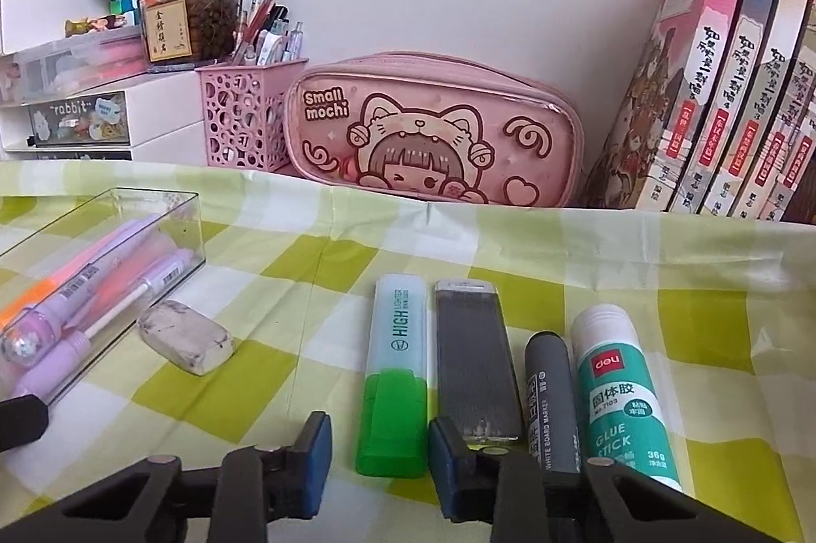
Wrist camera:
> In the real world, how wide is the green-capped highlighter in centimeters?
Roughly 2.4 cm.
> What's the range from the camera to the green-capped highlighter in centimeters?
Roughly 17.7 cm.
